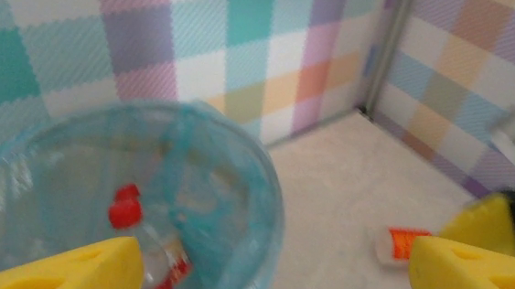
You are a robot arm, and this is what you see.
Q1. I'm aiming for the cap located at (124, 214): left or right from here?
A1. Left

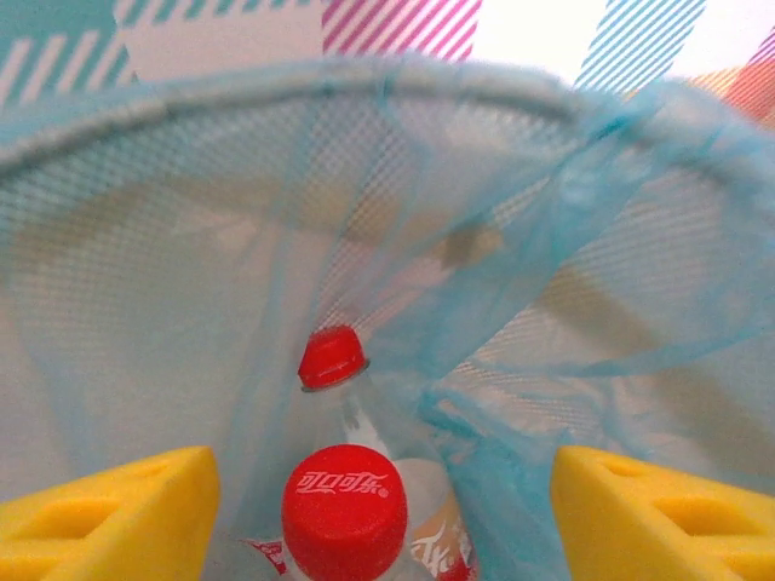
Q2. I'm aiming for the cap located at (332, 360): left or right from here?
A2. Left

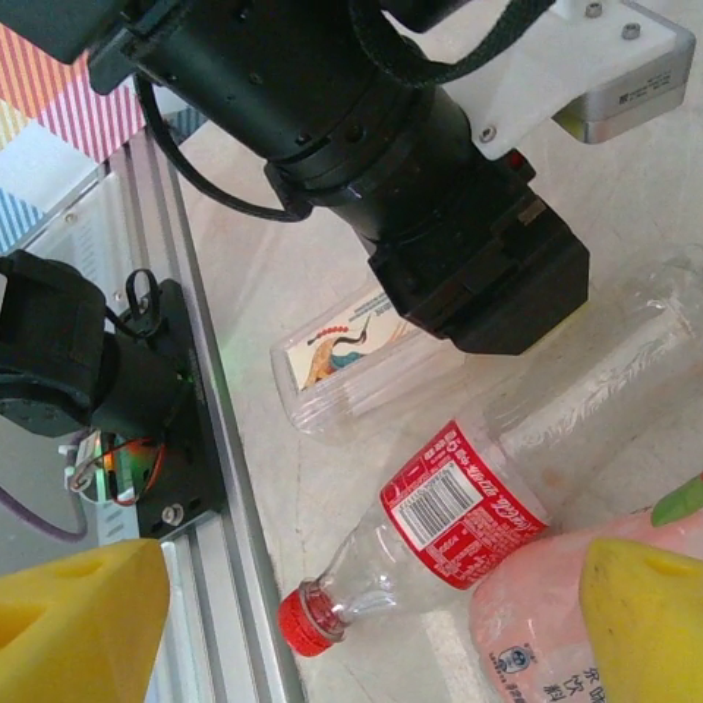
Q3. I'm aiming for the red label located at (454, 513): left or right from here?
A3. Right

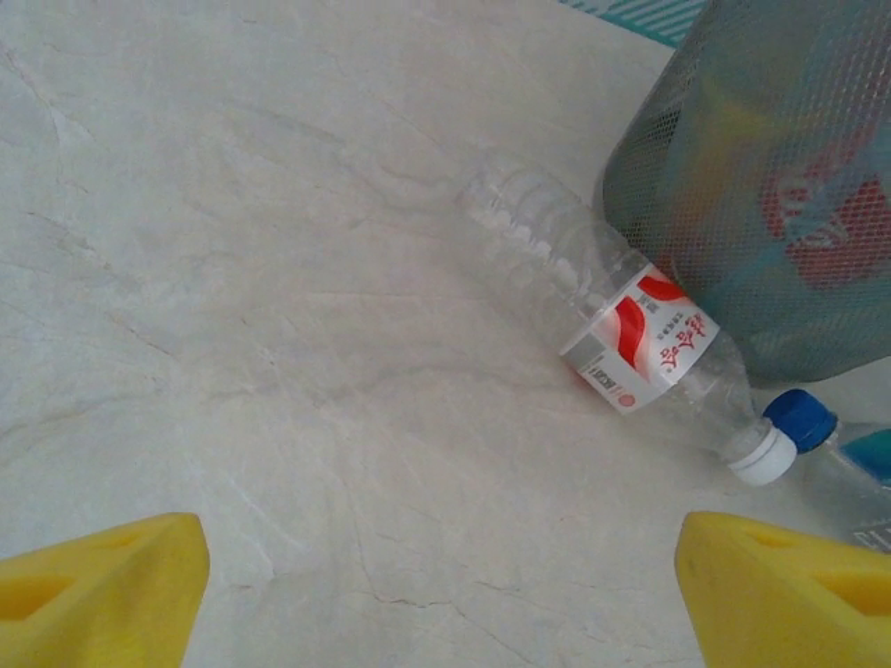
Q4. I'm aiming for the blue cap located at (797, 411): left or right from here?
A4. Right

